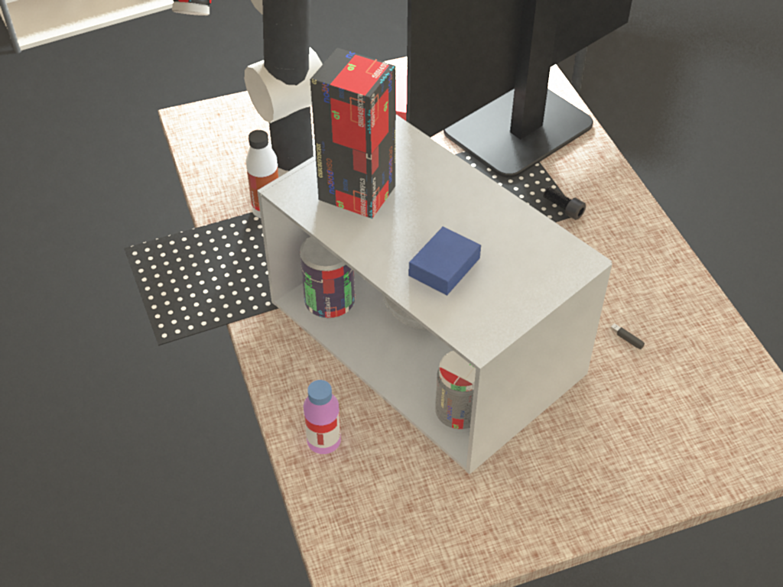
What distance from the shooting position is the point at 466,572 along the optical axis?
1.304 metres

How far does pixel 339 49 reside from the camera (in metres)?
1.292

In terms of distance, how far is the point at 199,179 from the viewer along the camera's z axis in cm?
176.1

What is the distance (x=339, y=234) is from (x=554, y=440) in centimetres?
39.5

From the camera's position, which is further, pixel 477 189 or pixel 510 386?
pixel 477 189

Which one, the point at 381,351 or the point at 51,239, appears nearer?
the point at 381,351

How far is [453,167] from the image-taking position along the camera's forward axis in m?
1.445

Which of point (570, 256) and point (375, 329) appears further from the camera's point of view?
point (375, 329)

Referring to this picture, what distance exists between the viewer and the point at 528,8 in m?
1.626

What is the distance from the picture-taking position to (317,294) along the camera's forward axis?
4.971 feet

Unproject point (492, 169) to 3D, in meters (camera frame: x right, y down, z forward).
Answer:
(0.166, -0.203, 1.765)

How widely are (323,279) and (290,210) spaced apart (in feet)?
0.443

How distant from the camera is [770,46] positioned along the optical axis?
3.107 metres

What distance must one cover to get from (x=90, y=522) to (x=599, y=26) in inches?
52.08

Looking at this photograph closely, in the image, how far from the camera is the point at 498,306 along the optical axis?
128.4 centimetres

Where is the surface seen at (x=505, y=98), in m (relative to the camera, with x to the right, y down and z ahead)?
(0.197, -0.338, 1.878)

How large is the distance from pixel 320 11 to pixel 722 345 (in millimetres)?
2037

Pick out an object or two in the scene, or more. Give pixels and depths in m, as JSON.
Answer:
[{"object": "bottle", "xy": [259, 166], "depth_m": 1.617}]
